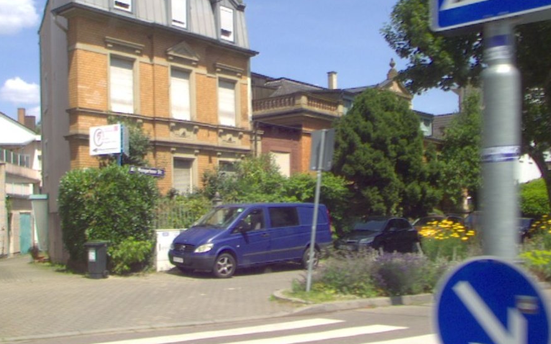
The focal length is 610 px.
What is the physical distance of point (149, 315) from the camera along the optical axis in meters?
9.61

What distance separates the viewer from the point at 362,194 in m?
26.8

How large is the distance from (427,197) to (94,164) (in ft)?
47.1

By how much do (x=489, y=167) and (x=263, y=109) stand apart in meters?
15.4

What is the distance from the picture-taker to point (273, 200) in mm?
19924

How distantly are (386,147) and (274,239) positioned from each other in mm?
11291

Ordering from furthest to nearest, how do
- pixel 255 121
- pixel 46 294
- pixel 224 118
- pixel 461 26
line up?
pixel 255 121, pixel 224 118, pixel 46 294, pixel 461 26

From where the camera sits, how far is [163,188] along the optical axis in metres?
19.5

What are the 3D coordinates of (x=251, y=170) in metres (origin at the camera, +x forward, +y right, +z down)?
(23.75, -0.97, -0.06)

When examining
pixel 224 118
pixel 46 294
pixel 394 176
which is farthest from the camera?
pixel 394 176

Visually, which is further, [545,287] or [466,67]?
[466,67]

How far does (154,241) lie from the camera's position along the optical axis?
16610mm

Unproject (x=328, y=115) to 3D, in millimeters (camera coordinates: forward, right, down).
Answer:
(29366, 2438, -2526)

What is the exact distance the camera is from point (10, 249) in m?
37.7

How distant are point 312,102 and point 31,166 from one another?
3386 centimetres

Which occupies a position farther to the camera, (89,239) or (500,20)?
(89,239)

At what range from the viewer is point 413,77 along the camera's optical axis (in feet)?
66.0

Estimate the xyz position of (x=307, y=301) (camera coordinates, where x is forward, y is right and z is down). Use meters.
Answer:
(10.26, 0.53, 2.10)

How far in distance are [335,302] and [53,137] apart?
18608mm

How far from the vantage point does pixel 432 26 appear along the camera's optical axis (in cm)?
289

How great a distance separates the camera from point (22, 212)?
3988 centimetres

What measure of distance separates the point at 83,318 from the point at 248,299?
3342mm

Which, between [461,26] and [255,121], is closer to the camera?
[461,26]
